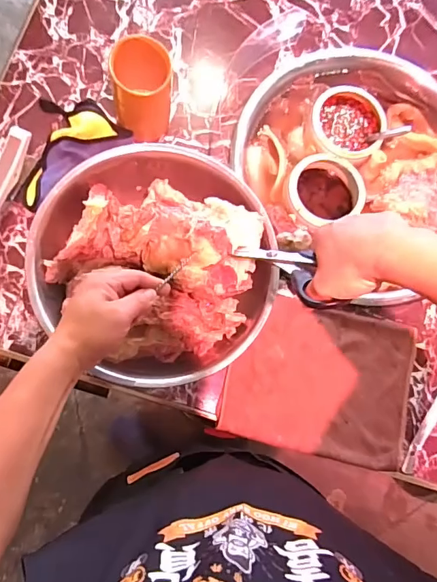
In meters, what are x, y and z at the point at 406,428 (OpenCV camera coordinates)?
(0.288, 0.211, 0.674)

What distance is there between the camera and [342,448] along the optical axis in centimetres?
64.8

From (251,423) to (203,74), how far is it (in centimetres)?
56.5

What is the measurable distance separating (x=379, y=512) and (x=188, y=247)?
1370 mm

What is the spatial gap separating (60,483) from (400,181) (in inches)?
49.67

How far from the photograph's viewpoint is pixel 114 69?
2.006 ft

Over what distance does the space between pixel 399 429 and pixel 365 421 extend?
0.171 ft

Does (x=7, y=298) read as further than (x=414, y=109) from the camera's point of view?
No

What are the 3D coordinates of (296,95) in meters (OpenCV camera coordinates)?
(0.130, -0.326, 0.765)

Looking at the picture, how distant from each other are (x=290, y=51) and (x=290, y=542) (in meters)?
0.755

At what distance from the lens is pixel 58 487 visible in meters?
1.332

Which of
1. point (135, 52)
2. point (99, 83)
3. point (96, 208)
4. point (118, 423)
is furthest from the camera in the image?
point (118, 423)

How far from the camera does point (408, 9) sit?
32.43 inches

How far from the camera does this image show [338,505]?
143.8 cm

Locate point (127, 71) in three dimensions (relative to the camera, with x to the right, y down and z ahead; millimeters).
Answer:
(-124, -299, 616)

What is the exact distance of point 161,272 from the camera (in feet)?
1.799

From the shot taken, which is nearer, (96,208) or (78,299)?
(78,299)

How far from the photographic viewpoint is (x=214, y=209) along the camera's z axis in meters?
0.552

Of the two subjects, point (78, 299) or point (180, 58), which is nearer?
point (78, 299)

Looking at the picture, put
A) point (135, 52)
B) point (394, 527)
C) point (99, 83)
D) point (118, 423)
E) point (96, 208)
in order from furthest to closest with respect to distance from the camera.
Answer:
1. point (394, 527)
2. point (118, 423)
3. point (99, 83)
4. point (135, 52)
5. point (96, 208)

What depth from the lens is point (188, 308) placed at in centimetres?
55.5

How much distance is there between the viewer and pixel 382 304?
2.296 feet

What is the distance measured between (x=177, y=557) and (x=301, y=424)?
1.272 feet
